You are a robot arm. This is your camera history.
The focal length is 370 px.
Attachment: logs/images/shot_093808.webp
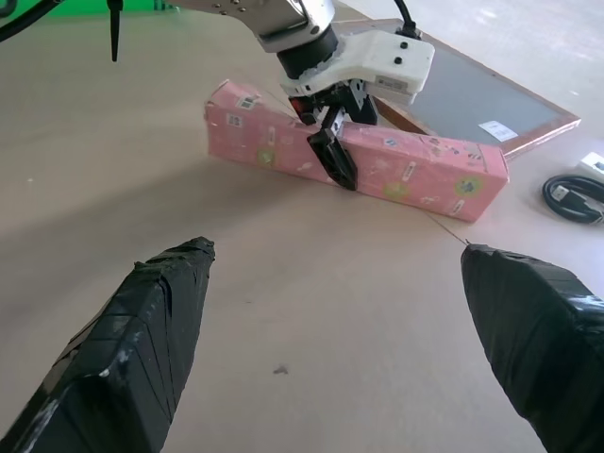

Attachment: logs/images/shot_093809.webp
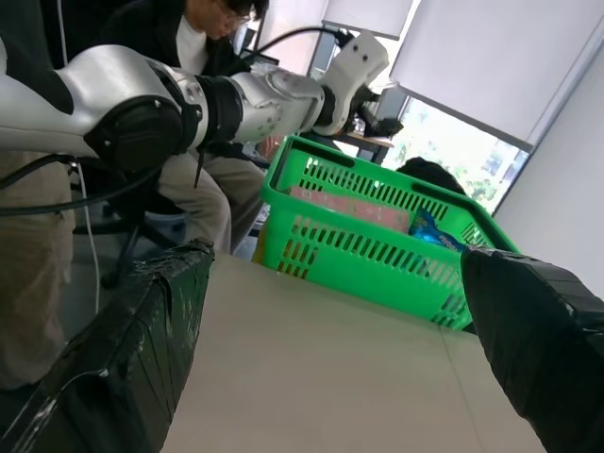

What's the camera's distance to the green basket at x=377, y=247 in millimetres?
Approx. 447 mm
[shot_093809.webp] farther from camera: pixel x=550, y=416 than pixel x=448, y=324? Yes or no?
No
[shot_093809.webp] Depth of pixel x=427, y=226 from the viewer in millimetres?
Approx. 624 mm
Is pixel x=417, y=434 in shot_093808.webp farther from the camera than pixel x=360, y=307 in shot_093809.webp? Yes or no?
No
